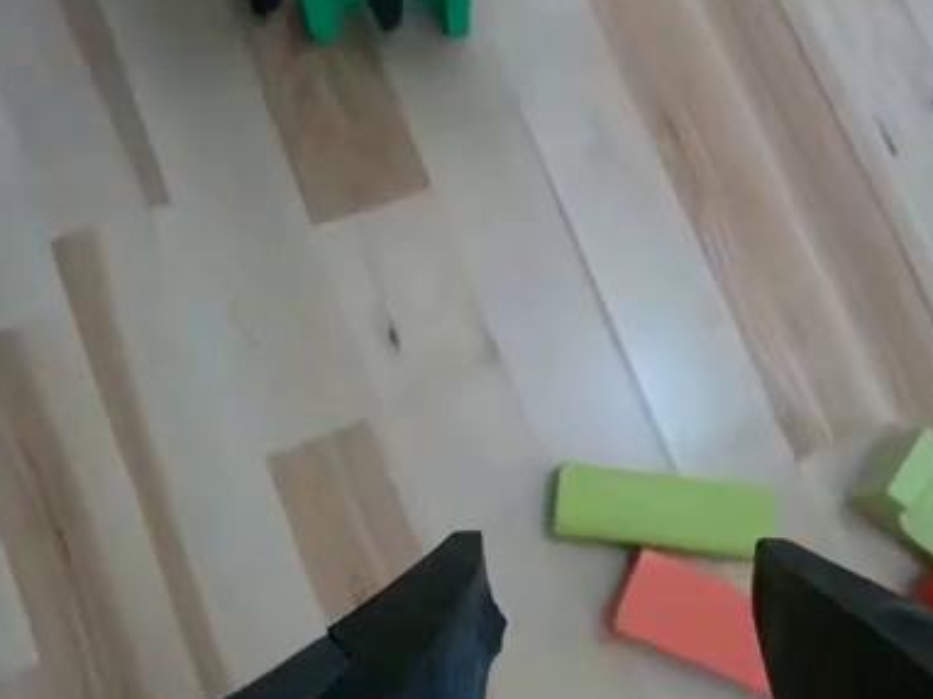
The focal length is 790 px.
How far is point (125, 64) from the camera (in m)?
0.289
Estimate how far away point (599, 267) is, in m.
0.297
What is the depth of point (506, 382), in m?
0.285
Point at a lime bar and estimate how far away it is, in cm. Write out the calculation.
Location: (663, 507)
Endpoints: (553, 498), (776, 525)
Size in the image = sqrt((776 - 553)^2 + (525 - 498)^2) = 225 px
True size: about 7.8 cm
Depth = focal length * true size / size in the image = 790 * 7.8 / 225 = 27.4 cm
